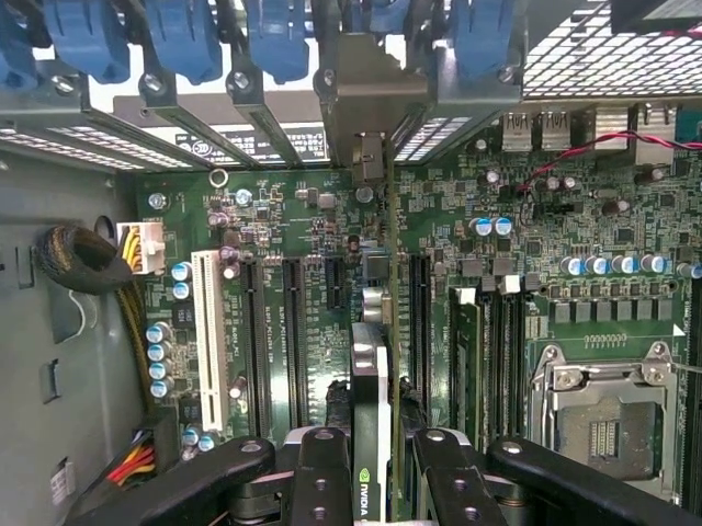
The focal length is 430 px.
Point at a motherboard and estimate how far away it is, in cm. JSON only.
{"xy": [544, 298], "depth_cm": 21.5}
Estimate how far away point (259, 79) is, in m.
0.097
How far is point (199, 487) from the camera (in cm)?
8.2
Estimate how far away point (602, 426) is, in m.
0.220
